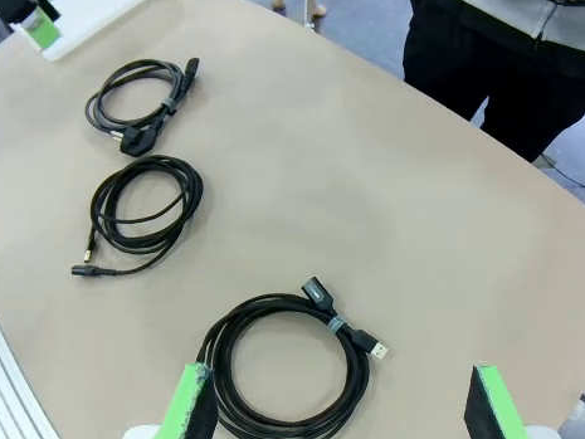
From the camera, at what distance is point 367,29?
196.4cm

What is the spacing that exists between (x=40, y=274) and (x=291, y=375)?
1.116ft

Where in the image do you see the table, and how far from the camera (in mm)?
[452, 210], 477 mm

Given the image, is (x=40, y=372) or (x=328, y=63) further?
(x=328, y=63)

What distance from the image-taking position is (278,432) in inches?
14.89

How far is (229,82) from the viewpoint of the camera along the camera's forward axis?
0.62 meters

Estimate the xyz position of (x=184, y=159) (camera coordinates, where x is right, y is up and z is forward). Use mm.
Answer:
(-137, 77, 565)

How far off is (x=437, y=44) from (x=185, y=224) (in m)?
0.52

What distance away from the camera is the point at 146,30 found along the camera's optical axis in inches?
28.83

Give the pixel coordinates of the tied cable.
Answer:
[287, 374]

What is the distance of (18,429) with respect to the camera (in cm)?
55.7

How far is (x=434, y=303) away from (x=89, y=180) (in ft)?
1.50

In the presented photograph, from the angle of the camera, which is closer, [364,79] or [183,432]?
[183,432]

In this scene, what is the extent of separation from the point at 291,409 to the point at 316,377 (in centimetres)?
3.8

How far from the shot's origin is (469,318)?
1.363 ft

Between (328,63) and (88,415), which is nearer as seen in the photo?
(88,415)

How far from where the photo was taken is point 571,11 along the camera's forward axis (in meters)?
0.51

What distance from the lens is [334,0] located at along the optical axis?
2120 mm

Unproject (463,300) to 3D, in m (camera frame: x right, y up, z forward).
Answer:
(0.169, -0.079, 0.426)
